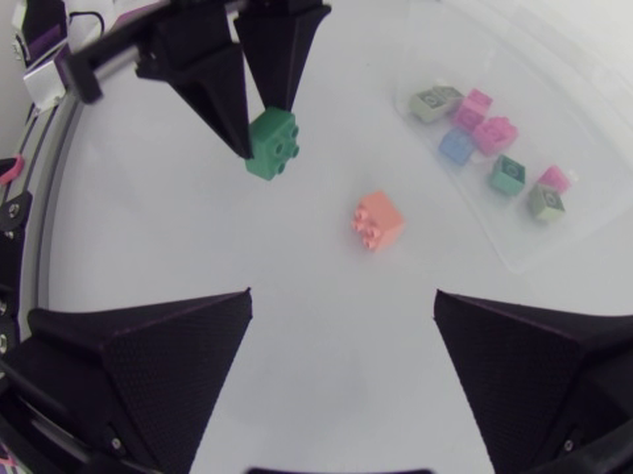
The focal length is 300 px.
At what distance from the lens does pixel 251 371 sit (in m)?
0.175

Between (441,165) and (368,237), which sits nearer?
(368,237)

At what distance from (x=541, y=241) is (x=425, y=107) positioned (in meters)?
0.183

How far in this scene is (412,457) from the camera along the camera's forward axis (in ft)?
0.487

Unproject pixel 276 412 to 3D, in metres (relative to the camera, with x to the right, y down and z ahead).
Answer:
(-0.027, 0.109, 0.163)

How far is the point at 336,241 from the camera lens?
224 millimetres

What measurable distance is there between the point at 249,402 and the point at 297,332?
5.7 cm

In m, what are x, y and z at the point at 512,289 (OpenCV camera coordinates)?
(0.161, 0.046, 0.209)

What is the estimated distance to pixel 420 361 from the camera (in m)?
0.182

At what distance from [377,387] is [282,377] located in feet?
0.199

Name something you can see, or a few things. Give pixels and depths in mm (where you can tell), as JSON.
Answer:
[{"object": "container", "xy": [603, 138]}, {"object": "orange brick", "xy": [380, 219], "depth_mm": 200}]

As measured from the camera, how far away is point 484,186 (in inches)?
10.28

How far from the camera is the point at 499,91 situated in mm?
180

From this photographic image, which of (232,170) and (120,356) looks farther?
(232,170)

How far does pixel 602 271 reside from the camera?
0.719 feet

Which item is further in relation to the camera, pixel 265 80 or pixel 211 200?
pixel 211 200

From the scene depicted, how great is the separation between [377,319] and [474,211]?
0.138 metres

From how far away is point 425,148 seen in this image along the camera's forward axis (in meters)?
0.281
